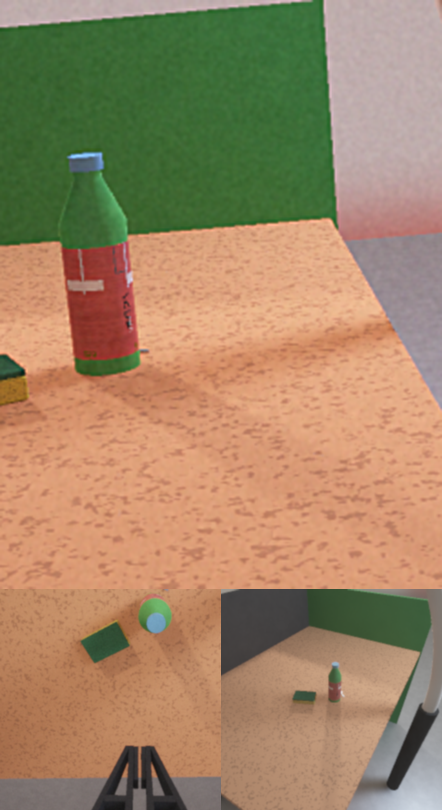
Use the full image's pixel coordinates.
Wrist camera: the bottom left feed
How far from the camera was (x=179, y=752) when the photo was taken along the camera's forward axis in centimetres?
73.1

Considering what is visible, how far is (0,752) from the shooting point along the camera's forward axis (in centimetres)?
83.7

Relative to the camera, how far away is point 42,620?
1.858ft

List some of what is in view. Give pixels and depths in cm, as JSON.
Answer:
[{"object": "bottle", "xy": [154, 608], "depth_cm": 35.7}, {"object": "sponge", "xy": [105, 641], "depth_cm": 54.1}]

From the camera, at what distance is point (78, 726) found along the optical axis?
2.400 feet

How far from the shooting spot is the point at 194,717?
653 mm

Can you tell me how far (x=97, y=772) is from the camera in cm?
82.8

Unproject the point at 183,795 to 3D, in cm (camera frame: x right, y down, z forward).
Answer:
(63.2, 81.3, 194.7)

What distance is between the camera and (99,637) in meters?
0.538

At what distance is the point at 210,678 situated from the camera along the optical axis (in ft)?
1.903
